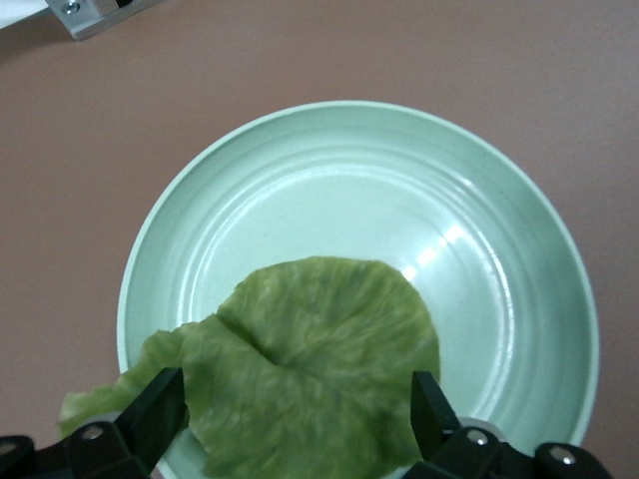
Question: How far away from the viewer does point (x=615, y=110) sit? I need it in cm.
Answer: Close to 23.1 cm.

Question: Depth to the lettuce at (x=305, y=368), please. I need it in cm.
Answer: Depth: 16.3 cm.

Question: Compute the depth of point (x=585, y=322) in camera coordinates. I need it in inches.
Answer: Point (x=585, y=322) sits about 6.4 in away.

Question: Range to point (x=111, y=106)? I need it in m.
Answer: 0.229 m.

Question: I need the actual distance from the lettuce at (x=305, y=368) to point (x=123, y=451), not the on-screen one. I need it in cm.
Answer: ~8.0 cm

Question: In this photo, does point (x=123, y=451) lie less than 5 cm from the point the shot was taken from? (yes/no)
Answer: No

